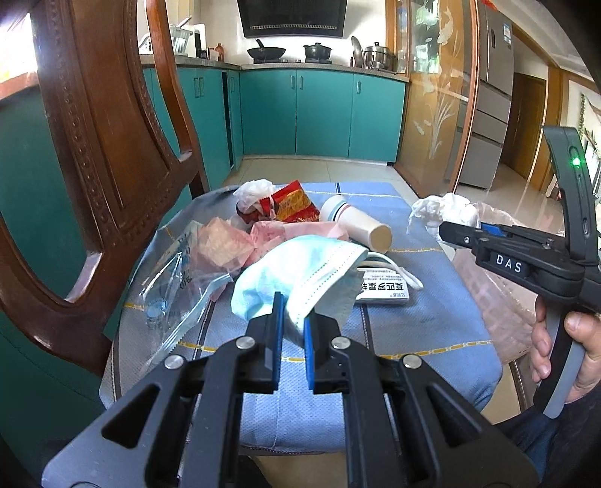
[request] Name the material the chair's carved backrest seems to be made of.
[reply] Dark polished wood
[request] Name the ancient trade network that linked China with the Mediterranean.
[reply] The Silk Road
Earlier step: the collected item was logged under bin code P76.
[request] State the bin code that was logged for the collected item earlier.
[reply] The collected item was logged under bin code P76.
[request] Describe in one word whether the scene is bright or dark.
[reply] Bright
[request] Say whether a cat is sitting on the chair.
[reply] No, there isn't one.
[request] Figure out whether the tissue at 447,208 or the paper cup at 357,222 is nearer the camera. Tell me briefly.
[reply] The tissue is closer to the camera.
